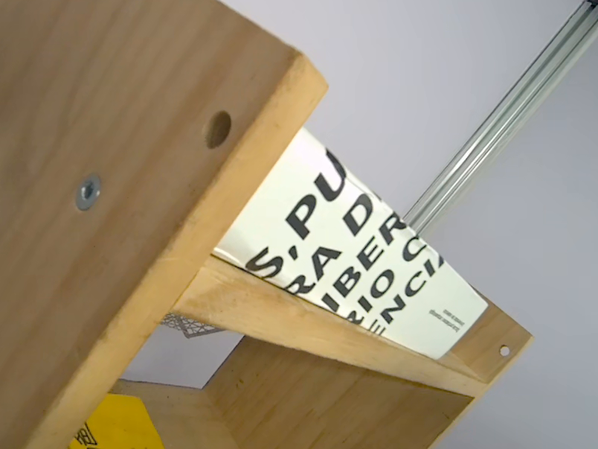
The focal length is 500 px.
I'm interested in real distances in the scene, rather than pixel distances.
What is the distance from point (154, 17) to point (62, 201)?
55 mm

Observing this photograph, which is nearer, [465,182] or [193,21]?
[193,21]

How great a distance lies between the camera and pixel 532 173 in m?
0.875

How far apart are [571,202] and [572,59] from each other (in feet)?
0.728

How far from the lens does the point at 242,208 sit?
0.119 meters

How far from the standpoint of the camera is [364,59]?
0.652 m

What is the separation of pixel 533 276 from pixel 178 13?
803 mm

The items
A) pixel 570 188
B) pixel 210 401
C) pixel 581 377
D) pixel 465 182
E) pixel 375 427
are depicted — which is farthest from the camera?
pixel 465 182

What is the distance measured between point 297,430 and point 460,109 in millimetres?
551

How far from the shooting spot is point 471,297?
275 millimetres

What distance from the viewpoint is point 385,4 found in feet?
2.050

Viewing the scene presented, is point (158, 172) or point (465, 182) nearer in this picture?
point (158, 172)

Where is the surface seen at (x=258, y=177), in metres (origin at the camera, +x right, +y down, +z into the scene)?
(-0.010, -0.010, 0.117)

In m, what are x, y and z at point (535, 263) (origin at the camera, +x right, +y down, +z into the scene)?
(0.350, 0.058, 0.834)

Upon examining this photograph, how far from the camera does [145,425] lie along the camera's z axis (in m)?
0.367

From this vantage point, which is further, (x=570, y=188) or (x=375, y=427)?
(x=570, y=188)

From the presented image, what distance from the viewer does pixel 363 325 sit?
0.218 metres

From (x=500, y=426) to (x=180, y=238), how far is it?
79.4 cm

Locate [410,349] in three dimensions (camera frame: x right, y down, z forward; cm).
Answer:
(5.4, 6.0, 26.7)

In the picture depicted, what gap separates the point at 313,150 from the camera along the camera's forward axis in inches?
5.23

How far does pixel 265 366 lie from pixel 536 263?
19.82 inches

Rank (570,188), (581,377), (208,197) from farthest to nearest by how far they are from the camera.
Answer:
(570,188) > (581,377) > (208,197)

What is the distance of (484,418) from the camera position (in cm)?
79.8
